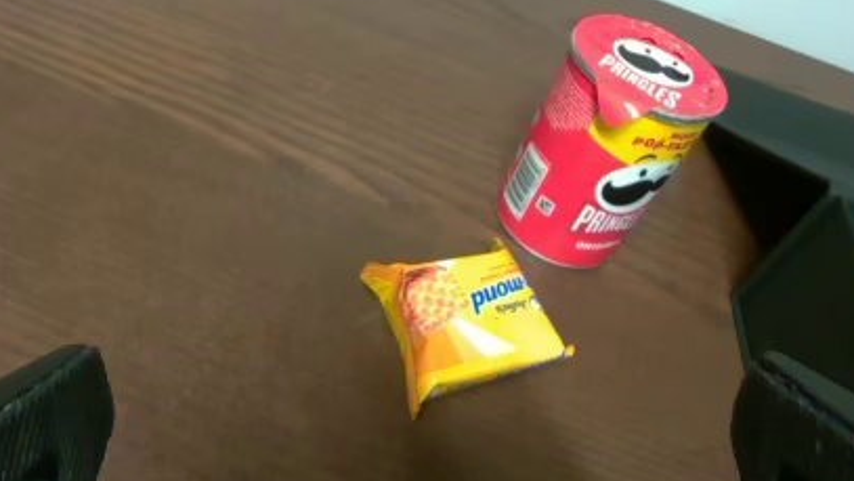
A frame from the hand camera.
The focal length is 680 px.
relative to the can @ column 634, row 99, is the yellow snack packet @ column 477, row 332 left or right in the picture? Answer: left
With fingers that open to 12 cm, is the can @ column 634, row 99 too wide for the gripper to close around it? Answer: no
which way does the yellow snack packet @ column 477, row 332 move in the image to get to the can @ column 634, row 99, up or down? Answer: up
